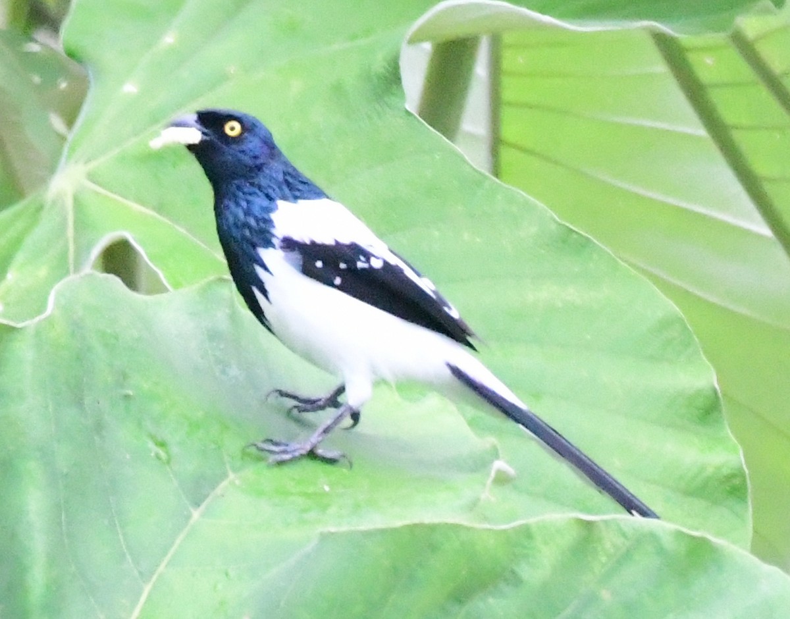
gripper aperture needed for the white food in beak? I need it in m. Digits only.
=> 0.007
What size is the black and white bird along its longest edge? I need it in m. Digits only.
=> 0.247
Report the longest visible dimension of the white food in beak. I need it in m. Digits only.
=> 0.021
